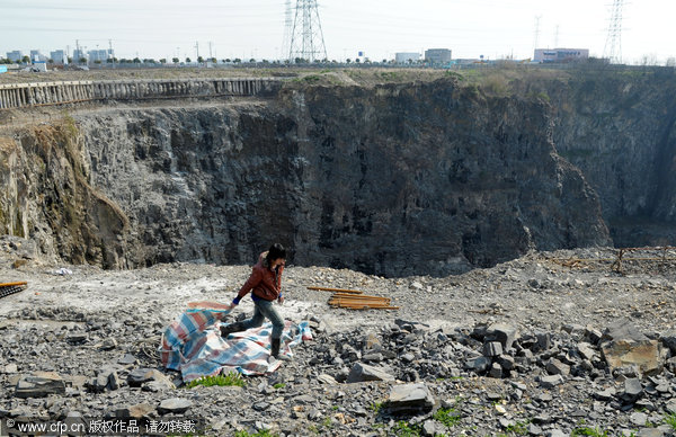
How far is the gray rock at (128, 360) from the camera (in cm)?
795.3
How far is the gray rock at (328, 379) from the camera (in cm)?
750.0
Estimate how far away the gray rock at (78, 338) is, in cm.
899.2
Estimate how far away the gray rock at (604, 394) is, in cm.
682.0
